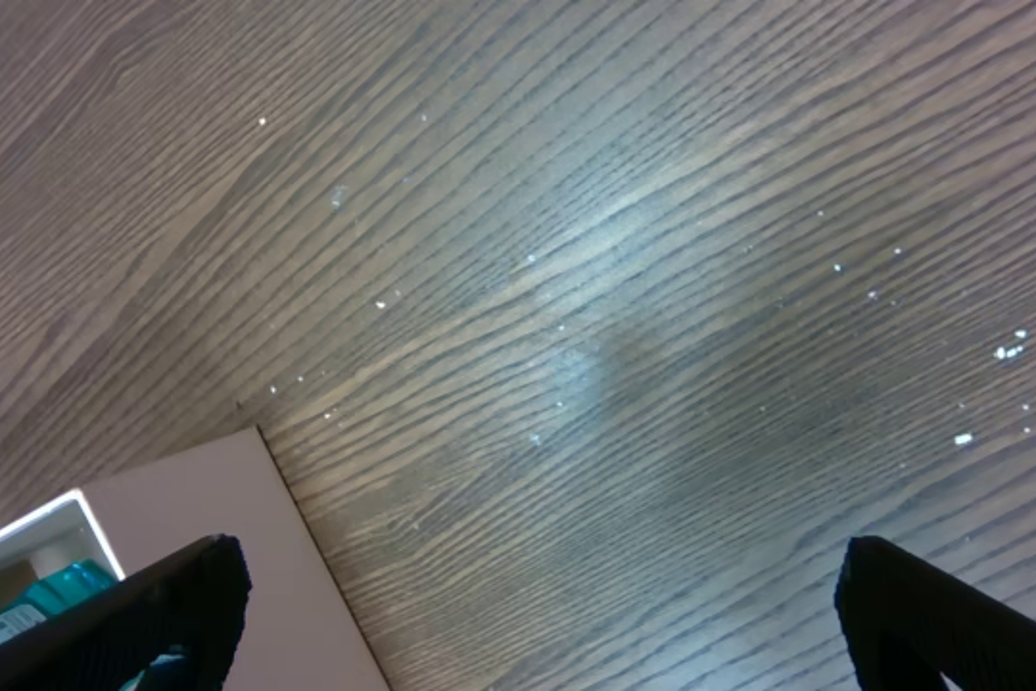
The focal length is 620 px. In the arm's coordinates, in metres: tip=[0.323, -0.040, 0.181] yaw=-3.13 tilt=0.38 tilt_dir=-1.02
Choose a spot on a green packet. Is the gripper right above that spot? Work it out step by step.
Green packet: pixel (64, 588)
Going straight down, the gripper lands at: (622, 377)
Error right in the picture ~ -0.295 m
Error up in the picture ~ -0.124 m
Picture right, in the arm's axes = (cos(yaw), sin(yaw)) = (cos(-3.13), sin(-3.13)) = (-1.000, -0.012)
Picture up, in the arm's axes = (-sin(yaw), cos(yaw)) = (0.012, -1.000)
Move = error right * picture right + error up * picture up = -0.295 * (-1.000, -0.012) + (-0.124) * (0.012, -1.000) = (0.294, 0.128) m
Goal = tip + move = (0.323, -0.040) + (0.294, 0.128) = (0.617, 0.088) m
Distance to move = sqrt(0.294**2 + 0.128**2) = 0.321 m
Lined up (within 0.02 m)? 0.321 >= 0.02, so no
